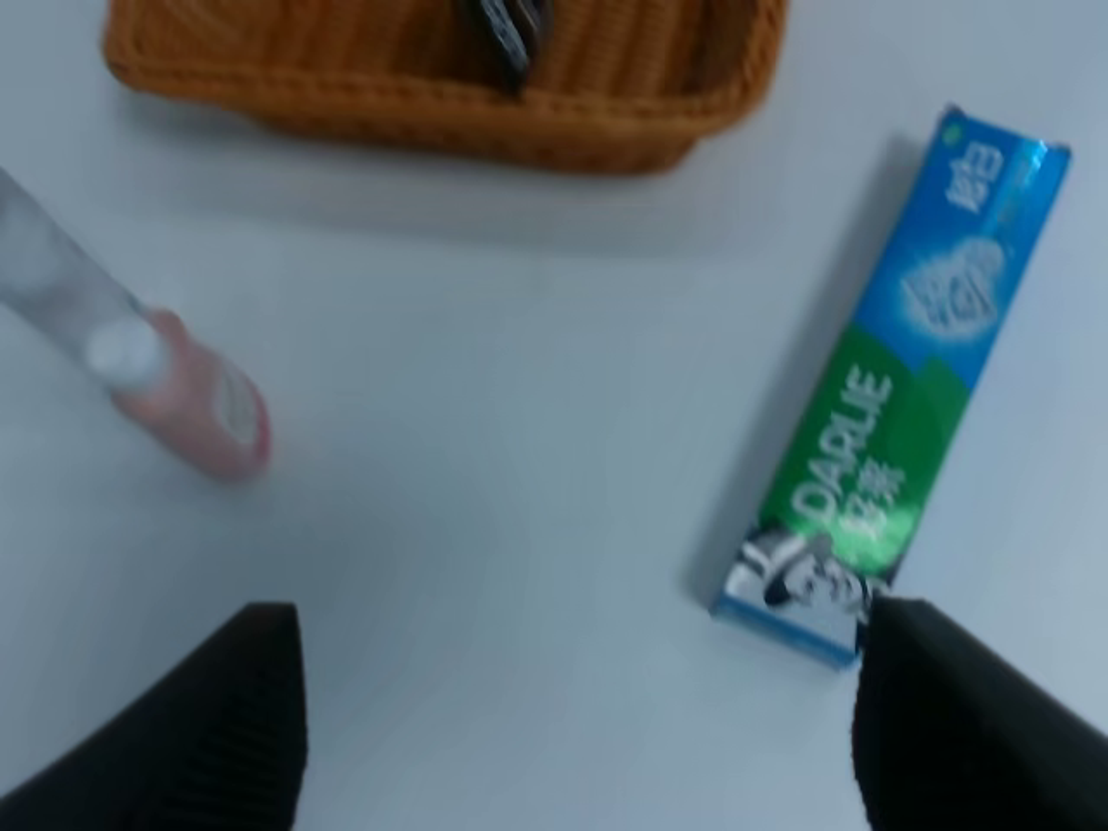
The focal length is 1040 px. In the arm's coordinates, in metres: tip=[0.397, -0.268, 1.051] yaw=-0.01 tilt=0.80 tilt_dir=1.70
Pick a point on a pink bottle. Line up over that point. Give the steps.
Pink bottle: at (187, 402)
Spot straight below the gripper: (677, 808)
Gap right in the image ≈ -0.167 m
Gap up in the image ≈ 0.138 m
Image right, in the arm's axes = (cos(yaw), sin(yaw)) = (cos(-0.01), sin(-0.01)) = (1.000, -0.010)
Image up, in the arm's axes = (-sin(yaw), cos(yaw)) = (0.010, 1.000)
Move = gap right · image right + gap up · image up = -0.167 · (1.000, -0.010) + 0.138 · (0.010, 1.000) = (-0.166, 0.140) m
Goal = tip + move = (0.397, -0.268) + (-0.166, 0.140) = (0.231, -0.128) m
Length of the move = √((-0.166)² + 0.140²) = 0.217 m
Lined up to begin with (within 0.02 m)? 0.217 ≥ 0.02, so no
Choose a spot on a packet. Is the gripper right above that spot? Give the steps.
Packet: at (508, 30)
Spot straight below the gripper: (677, 808)
Gap right in the image ≈ -0.047 m
Gap up in the image ≈ 0.287 m
Image right, in the arm's axes = (cos(yaw), sin(yaw)) = (cos(-0.01), sin(-0.01)) = (1.000, -0.010)
Image up, in the arm's axes = (-sin(yaw), cos(yaw)) = (0.010, 1.000)
Move = gap right · image right + gap up · image up = -0.047 · (1.000, -0.010) + 0.287 · (0.010, 1.000) = (-0.044, 0.287) m
Goal = tip + move = (0.397, -0.268) + (-0.044, 0.287) = (0.353, 0.019) m
Length of the move = √((-0.044)² + 0.287²) = 0.290 m
Lined up (within 0.02 m)? 0.290 ≥ 0.02, so no
